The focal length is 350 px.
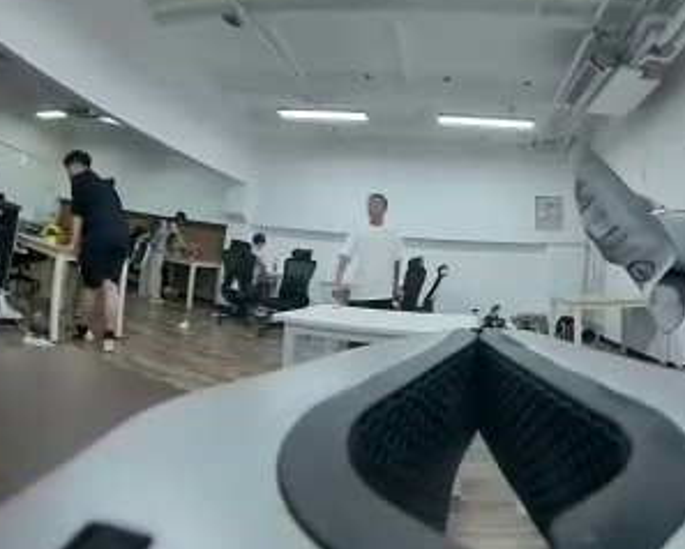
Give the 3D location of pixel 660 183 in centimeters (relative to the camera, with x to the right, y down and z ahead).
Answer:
(304.5, -71.0, 236.8)

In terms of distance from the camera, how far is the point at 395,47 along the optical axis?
330.6cm

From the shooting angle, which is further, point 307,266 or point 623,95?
point 307,266

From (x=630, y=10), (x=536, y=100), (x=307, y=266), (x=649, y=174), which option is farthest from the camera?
(x=307, y=266)

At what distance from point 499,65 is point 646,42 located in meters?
1.842

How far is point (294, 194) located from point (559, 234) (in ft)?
13.777

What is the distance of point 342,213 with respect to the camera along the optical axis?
17.977 feet

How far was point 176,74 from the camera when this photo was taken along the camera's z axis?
3.959 metres

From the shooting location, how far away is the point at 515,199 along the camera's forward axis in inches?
182.51

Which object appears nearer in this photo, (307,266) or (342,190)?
(307,266)

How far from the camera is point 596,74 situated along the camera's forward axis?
2.216 meters

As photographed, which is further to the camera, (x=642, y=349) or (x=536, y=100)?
(x=536, y=100)

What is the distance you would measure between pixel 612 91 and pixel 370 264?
2.831m

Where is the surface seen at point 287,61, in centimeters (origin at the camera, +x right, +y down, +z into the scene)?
(-82.1, -246.8, 383.2)

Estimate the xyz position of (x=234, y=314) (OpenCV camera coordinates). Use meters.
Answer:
(-1.566, 0.607, 5.467)

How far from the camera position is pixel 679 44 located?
1.293 meters

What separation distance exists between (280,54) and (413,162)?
8.208ft

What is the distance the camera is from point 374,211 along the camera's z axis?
293.0cm

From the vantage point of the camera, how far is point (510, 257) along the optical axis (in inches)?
186.35

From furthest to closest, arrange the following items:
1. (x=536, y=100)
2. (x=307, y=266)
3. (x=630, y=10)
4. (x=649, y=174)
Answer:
(x=307, y=266), (x=536, y=100), (x=649, y=174), (x=630, y=10)

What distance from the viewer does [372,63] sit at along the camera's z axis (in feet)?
12.238

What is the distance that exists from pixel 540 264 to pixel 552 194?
1.086 meters

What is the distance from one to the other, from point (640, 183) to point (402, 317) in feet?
10.445
